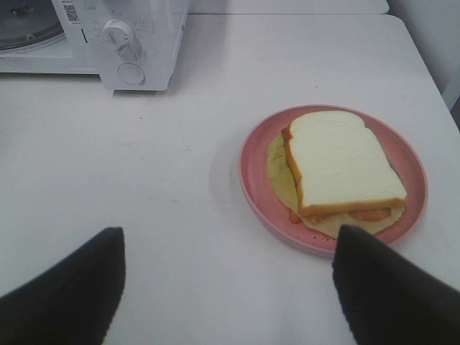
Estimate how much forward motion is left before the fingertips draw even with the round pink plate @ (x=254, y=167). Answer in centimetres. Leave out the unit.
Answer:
30.0
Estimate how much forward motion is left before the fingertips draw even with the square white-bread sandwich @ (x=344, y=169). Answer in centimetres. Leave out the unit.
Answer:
25.0
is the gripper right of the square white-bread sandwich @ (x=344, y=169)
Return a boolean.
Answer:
false
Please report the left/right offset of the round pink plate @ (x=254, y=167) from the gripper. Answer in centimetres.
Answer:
right 3.6
